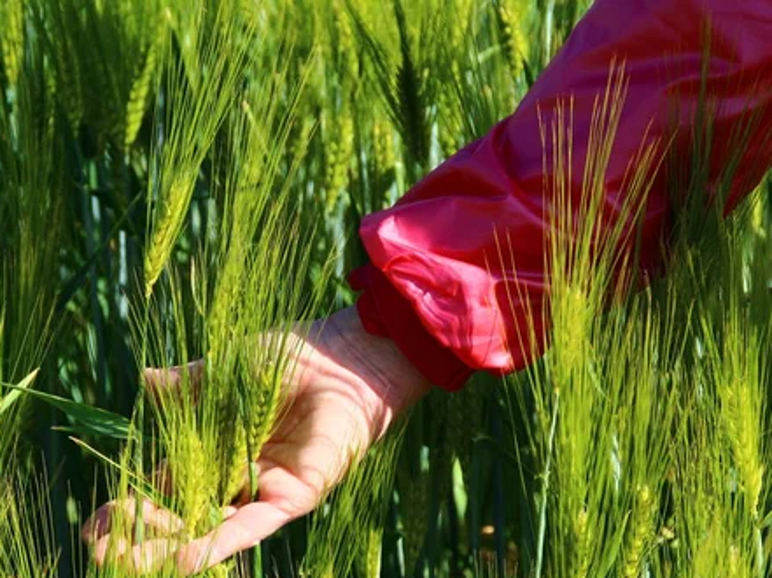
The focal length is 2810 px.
The sleeve cuff appears at a camera distance of 4.9 ft.
From the lens, the surface at [578, 479] is about 4.4 ft away.
The surface at [69, 500] is at a depth of 5.7 ft.
Straight-line distance, the sleeve cuff seen at [405, 330] to the surface at [389, 69]: 0.8 ft.
The picture puts the surface at [389, 69] at a depth of 5.5 ft.
The camera sees the surface at [140, 577] at a depth of 4.3 ft.
